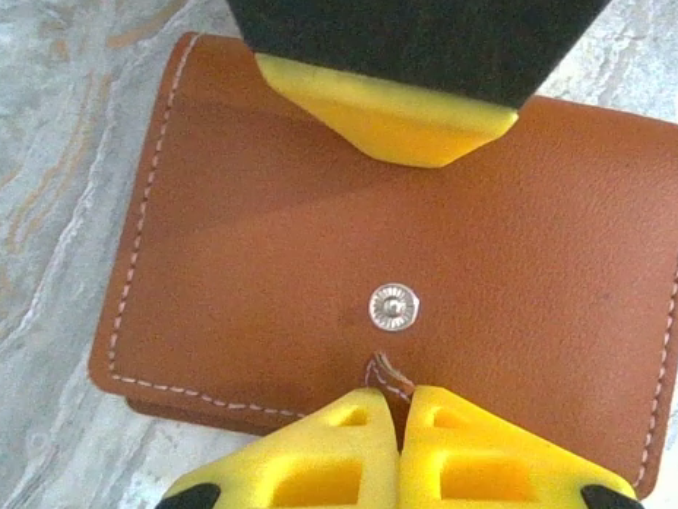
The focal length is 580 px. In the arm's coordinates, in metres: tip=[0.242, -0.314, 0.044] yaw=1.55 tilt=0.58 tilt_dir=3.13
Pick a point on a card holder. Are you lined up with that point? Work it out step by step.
Card holder: pixel (501, 225)
Going straight down, the gripper lands at: (400, 394)
Error right in the picture ≈ 0.019 m
Error up in the picture ≈ 0.033 m
Picture right, in the arm's axes = (cos(yaw), sin(yaw)) = (cos(1.55), sin(1.55)) = (0.021, 1.000)
Picture up, in the arm's axes = (-sin(yaw), cos(yaw)) = (-1.000, 0.021)
Move = error right × picture right + error up × picture up = 0.019 × (0.021, 1.000) + 0.033 × (-1.000, 0.021) = (-0.033, 0.020) m
Goal = tip + move = (0.242, -0.314) + (-0.033, 0.020) = (0.209, -0.294) m
Distance to move = √((-0.033)² + 0.020²) = 0.039 m
Lined up (within 0.02 m)? 0.039 ≥ 0.02, so no
